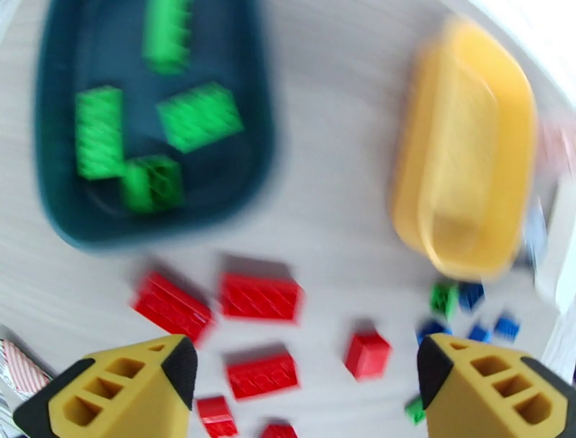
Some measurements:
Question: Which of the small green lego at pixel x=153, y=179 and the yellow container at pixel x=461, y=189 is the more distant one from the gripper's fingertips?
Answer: The yellow container.

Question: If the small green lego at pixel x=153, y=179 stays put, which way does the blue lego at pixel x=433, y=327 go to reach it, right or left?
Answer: Left.

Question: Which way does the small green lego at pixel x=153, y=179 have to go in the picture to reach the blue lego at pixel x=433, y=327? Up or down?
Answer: Down.

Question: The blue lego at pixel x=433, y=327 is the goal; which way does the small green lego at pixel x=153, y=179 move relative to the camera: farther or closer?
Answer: Farther.

